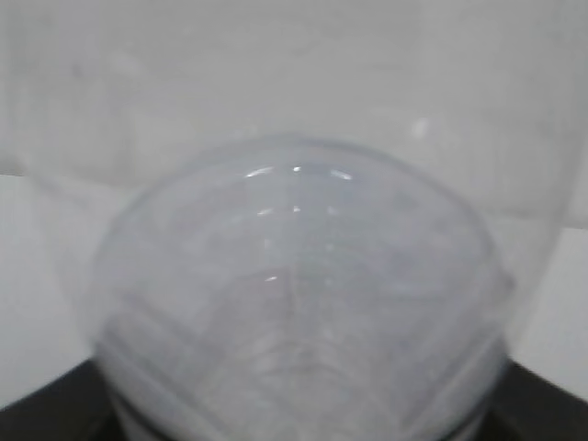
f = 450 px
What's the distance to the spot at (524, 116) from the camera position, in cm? 35.5 centimeters
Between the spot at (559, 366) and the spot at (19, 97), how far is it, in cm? 43.0 centimeters
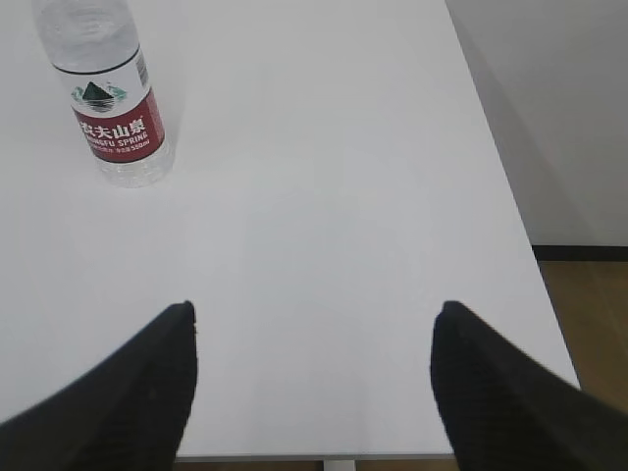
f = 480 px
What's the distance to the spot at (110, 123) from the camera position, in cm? 36.7 centimeters
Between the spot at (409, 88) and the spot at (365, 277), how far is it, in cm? 25.0 centimeters
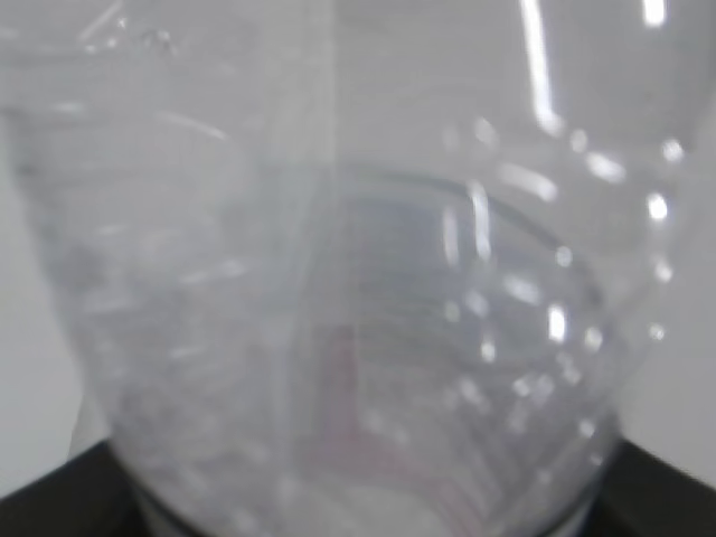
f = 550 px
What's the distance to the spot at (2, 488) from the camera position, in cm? 35.2 centimeters
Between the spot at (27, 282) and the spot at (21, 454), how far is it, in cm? 11.7 centimeters
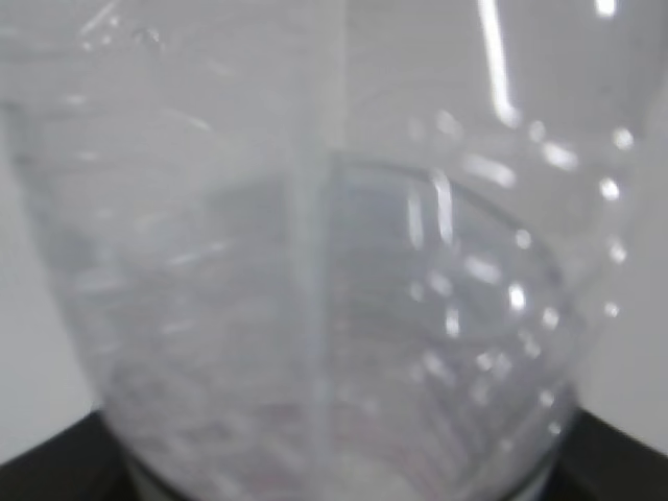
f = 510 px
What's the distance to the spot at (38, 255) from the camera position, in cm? 36.4 centimeters
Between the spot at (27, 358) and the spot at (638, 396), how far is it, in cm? 38.8 centimeters
